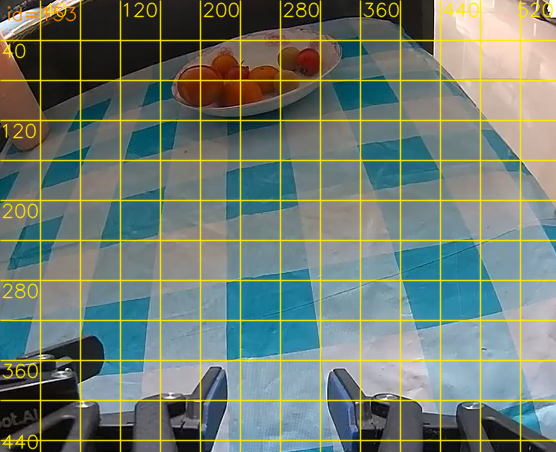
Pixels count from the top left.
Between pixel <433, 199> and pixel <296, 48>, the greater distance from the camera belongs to pixel <296, 48>.
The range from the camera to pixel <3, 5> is 66cm.
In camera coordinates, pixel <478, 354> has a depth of 20cm.
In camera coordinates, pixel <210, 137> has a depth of 39cm.
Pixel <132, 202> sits 34cm from the camera.
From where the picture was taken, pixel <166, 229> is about 31cm away.
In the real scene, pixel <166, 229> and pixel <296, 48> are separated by 28cm, point to point.
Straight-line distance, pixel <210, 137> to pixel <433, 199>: 22cm.
